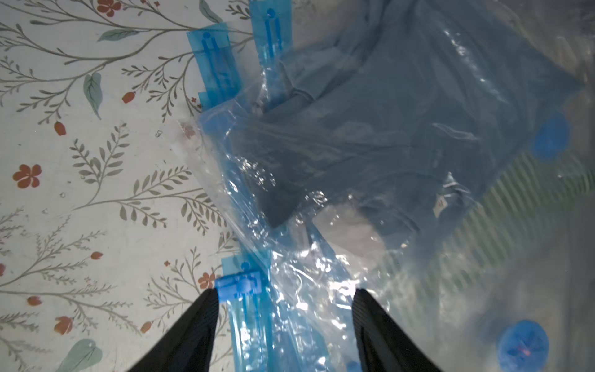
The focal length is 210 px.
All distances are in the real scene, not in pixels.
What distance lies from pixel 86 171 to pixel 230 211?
10.9 centimetres

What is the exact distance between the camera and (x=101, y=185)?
0.158 m

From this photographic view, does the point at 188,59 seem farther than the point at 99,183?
Yes

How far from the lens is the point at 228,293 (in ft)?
0.500

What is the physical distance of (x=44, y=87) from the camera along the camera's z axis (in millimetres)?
155

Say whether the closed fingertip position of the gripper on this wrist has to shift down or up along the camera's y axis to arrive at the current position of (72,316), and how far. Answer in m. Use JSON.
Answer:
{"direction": "down", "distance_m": 0.038}

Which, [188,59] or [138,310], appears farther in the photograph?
[188,59]

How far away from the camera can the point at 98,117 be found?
161 mm

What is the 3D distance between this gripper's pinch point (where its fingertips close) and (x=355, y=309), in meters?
0.030

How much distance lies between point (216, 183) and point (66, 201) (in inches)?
4.17

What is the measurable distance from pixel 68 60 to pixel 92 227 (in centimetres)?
12.0

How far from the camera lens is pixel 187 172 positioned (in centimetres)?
17.1

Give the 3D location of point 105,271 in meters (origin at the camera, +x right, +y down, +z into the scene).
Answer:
(-0.136, 0.061, 0.154)

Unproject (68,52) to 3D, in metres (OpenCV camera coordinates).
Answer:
(-0.170, -0.094, 0.160)

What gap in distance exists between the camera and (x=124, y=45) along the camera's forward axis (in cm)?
16.8

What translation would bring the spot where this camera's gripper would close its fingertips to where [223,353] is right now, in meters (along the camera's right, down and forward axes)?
(-0.052, 0.073, 0.068)

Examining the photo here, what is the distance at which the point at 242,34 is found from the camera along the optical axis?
0.189m

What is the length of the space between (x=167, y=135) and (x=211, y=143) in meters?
0.035

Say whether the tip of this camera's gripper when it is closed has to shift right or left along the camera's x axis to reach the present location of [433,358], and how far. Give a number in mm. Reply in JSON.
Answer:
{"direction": "right", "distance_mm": 125}

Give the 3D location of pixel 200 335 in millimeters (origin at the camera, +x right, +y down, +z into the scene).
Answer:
(-30, 48, 70)

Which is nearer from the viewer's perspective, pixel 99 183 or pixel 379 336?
pixel 379 336

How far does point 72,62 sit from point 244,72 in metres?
0.129

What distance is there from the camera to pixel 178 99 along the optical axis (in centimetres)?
17.4

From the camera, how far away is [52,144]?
0.503 ft

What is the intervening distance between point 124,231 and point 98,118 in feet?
0.276
